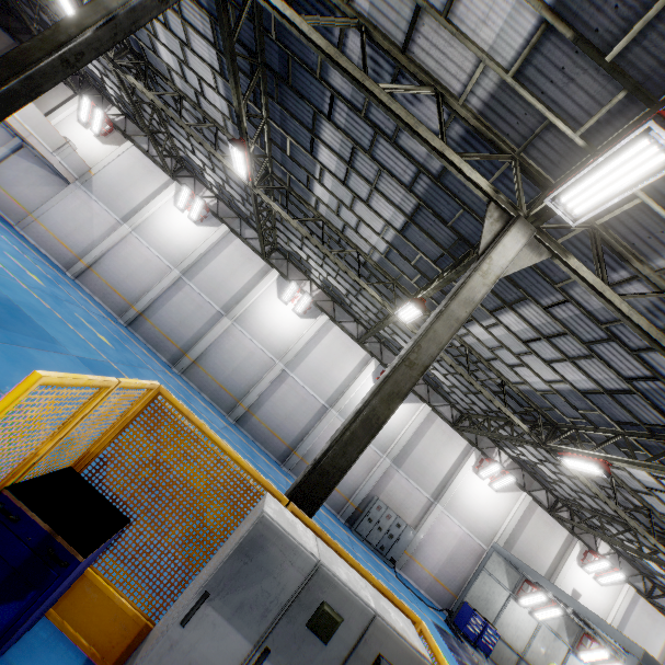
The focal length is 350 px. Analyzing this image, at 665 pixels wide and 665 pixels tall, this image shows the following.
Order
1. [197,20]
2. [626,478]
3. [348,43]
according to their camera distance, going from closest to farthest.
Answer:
[348,43], [197,20], [626,478]

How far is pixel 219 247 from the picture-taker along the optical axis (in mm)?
20978

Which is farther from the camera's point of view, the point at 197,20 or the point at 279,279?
the point at 279,279

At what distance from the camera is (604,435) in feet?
38.9

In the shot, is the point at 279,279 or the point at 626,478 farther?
the point at 279,279

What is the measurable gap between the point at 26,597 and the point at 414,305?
9922 mm

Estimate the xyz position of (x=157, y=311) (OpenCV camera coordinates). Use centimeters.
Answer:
(-984, -118, 1990)

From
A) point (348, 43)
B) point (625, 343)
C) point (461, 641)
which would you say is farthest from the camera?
point (461, 641)

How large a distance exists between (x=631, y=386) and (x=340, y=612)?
9853 millimetres

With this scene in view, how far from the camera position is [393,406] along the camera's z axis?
5175 mm

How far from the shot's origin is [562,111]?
5.43 m

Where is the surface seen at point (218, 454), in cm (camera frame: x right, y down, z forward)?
(-128, 137, 399)

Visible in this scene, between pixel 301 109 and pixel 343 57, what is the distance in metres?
3.92

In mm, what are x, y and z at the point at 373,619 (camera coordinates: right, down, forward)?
(369, 2603, 3213)

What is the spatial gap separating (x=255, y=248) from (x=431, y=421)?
48.5ft

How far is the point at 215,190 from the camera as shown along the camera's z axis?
21.2 meters

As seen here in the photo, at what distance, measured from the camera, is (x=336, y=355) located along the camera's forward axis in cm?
2076

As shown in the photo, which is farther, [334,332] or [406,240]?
[334,332]

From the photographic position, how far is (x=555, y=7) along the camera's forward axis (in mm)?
4564

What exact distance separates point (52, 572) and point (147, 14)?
8140 millimetres

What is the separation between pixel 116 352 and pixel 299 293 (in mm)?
10242

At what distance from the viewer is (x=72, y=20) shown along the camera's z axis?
558 centimetres

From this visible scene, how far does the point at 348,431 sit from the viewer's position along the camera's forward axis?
5.04 metres
